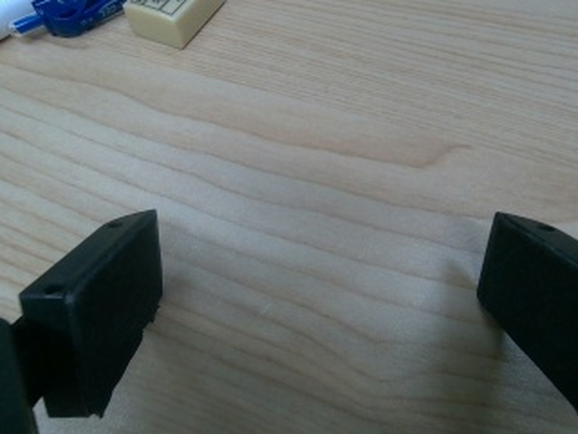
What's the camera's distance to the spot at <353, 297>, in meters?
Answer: 0.100
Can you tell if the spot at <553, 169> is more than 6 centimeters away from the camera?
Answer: Yes
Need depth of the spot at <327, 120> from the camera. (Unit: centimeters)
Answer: 12.7
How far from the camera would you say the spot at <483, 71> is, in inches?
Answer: 5.4
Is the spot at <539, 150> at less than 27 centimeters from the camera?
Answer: Yes
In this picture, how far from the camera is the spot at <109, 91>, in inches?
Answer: 5.2
